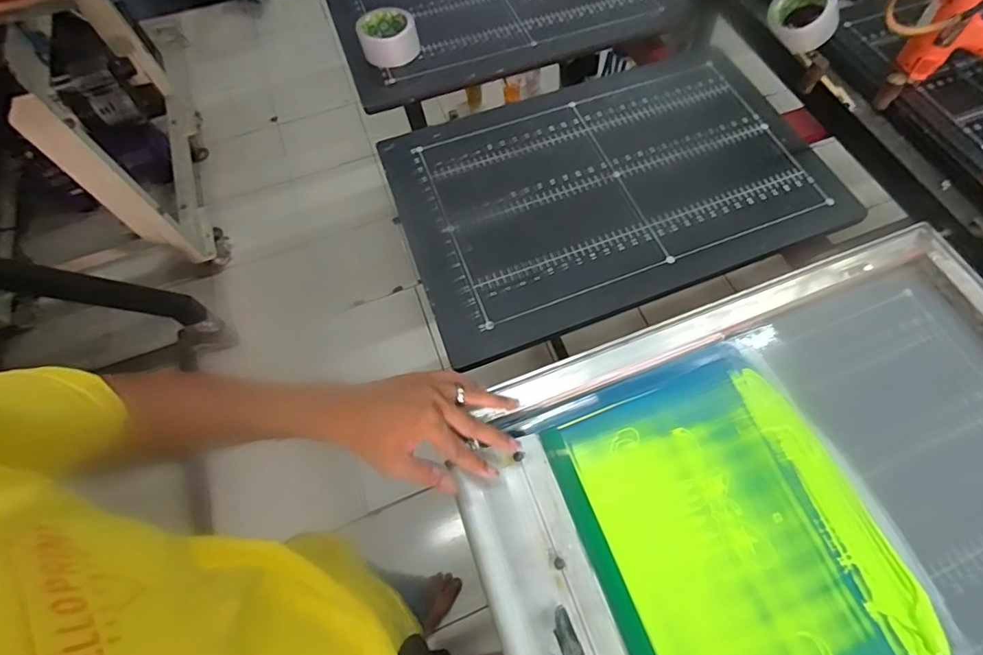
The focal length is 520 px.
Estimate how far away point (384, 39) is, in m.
0.845
